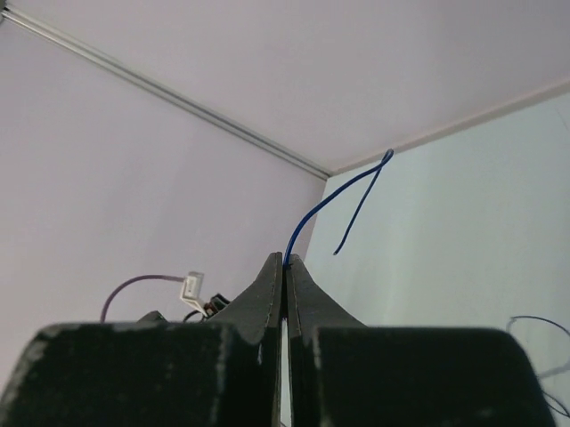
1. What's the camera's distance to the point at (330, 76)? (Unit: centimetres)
around 71.9cm
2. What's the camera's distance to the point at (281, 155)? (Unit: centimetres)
around 110.1cm
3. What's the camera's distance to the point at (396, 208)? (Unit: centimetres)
around 79.7cm
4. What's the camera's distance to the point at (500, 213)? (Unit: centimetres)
around 56.6cm
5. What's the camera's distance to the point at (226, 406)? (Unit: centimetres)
around 3.4cm
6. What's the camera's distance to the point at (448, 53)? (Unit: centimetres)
around 57.7cm
